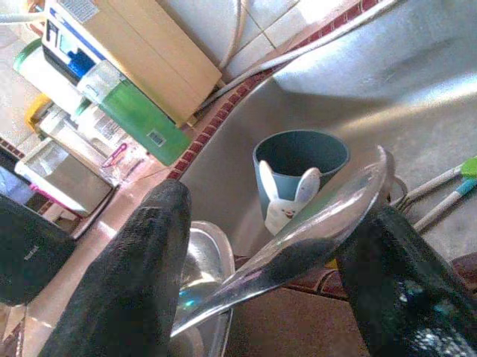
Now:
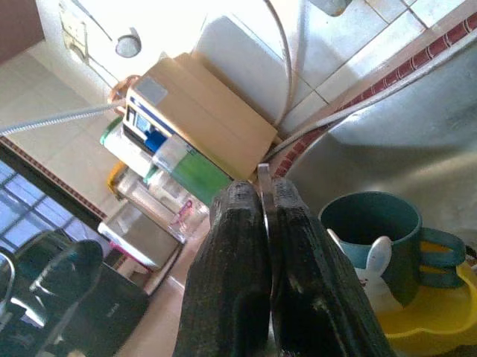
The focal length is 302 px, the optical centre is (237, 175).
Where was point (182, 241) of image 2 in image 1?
[115, 185]
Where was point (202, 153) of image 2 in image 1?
[137, 87]
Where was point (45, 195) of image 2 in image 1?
out of view
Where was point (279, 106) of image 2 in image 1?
[225, 46]
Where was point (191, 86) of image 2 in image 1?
[128, 9]
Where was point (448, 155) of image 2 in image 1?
[379, 108]
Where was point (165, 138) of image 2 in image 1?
[94, 63]
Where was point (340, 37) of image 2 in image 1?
out of view
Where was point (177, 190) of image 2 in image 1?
[110, 131]
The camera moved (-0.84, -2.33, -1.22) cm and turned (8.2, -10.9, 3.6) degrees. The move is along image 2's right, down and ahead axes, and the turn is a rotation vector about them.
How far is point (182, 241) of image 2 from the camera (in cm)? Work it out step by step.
In image 1: (115, 185)
Lens distortion: small
Corrected for the turn = (115, 185) rotated by (-8.2, 10.9, -3.6) degrees = (179, 233)
Disparity in y = 233 - 241 = -8 px, too small to triangulate
Depth ≈ 73.0 cm
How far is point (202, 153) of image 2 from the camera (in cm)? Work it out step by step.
In image 1: (137, 87)
Lens distortion: small
Corrected for the turn = (137, 87) rotated by (-8.2, 10.9, -3.6) degrees = (196, 139)
Disparity in y = 139 - 153 = -14 px
Pixels from centre = 139 - 175 = -36 px
Depth = (focal length × move down - pixels from centre × move ahead) / disparity = (302 × (-2.33) - (-36) × (-1.22)) / (-14) = (-703.66 - 43.92) / (-14) = -747.58 / (-14) = 53.4 cm
